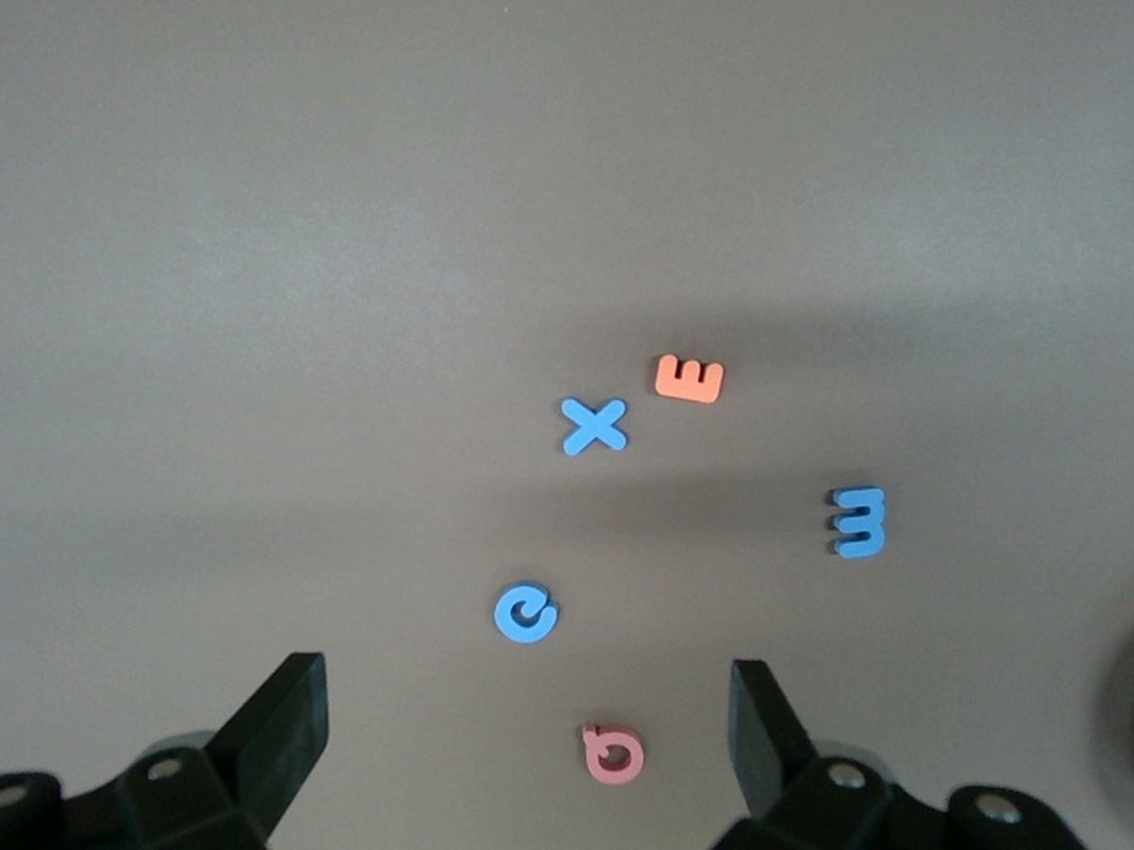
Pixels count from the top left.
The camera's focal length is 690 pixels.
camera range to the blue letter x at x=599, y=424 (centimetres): 35.1
